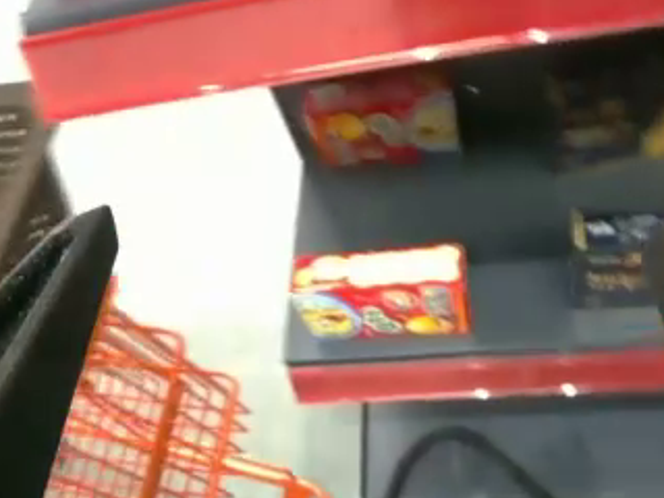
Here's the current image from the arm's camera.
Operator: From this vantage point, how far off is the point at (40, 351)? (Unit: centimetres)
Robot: 9.4 centimetres
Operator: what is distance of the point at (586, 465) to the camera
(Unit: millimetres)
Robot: 936 millimetres
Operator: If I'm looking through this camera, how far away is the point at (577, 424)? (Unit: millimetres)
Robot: 967 millimetres
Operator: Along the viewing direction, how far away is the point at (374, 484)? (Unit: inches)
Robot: 39.0 inches
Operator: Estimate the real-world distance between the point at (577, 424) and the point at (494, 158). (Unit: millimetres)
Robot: 469 millimetres
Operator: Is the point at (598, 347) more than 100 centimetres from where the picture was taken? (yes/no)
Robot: No
